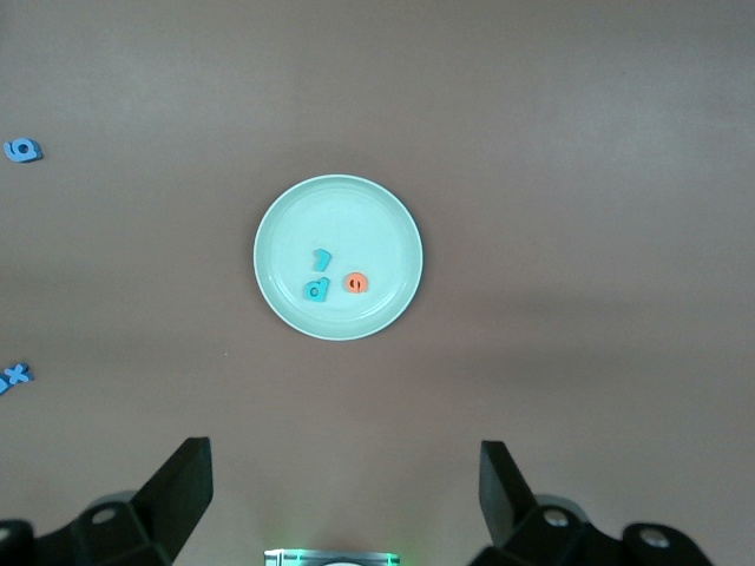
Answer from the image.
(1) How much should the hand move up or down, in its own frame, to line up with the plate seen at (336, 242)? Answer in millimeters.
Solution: Up: 65 mm
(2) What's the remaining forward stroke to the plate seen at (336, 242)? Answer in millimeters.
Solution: 399 mm
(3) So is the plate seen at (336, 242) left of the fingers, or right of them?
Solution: Left
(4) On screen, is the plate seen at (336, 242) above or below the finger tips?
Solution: Above
